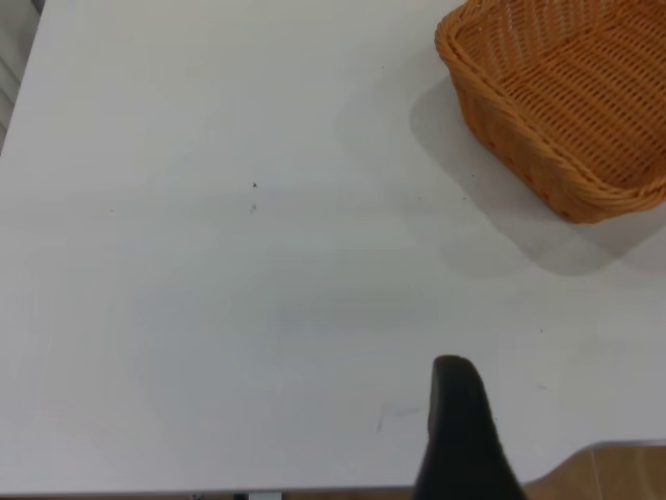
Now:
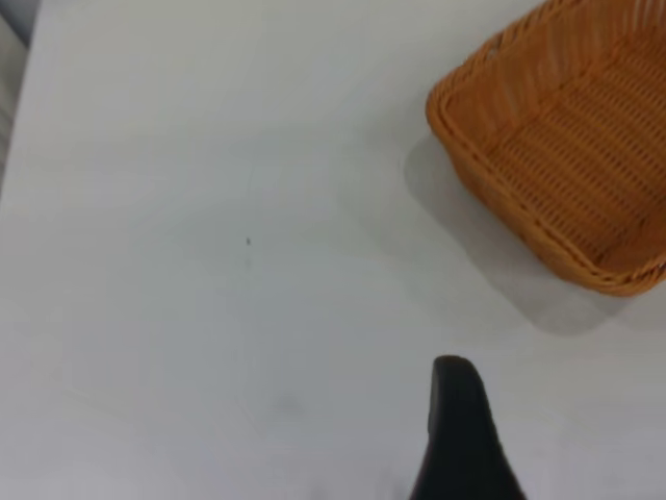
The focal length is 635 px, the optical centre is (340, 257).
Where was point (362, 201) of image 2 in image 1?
[367, 145]
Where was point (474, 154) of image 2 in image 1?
[481, 78]
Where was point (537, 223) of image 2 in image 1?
[545, 141]
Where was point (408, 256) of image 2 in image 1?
[412, 197]
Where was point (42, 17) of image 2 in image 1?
out of view
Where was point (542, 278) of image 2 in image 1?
[547, 220]
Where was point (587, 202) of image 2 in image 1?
[592, 148]
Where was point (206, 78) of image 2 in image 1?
[216, 30]
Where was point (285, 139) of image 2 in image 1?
[292, 86]
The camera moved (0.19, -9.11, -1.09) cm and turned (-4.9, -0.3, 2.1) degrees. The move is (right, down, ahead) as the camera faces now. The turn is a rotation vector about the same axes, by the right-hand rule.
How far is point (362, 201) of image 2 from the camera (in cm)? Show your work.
In image 1: (367, 145)
Lens distortion: small
Without the rotation = (367, 145) rotated by (4.9, 0.3, -2.1) degrees = (366, 87)
Shift in y = 87 - 201 = -114 px
Pixels from centre = 87 - 257 = -170 px
Depth = (focal length * move down - pixels from centre * move ahead) / shift = (635 * (-9.11) - (-170) * (-1.09)) / (-114) = (-5784.85 - 185.3) / (-114) = -5970.15 / (-114) = 52.4 cm
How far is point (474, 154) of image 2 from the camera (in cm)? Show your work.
In image 1: (481, 78)
Lens distortion: small
Without the rotation = (481, 78) rotated by (4.9, 0.3, -2.1) degrees = (481, 12)
Shift in y = 12 - 154 = -142 px
Pixels from centre = 12 - 257 = -245 px
Depth = (focal length * move down - pixels from centre * move ahead) / shift = (635 * (-9.11) - (-245) * (-1.09)) / (-142) = (-5784.85 - 267.05) / (-142) = -6051.9 / (-142) = 42.6 cm
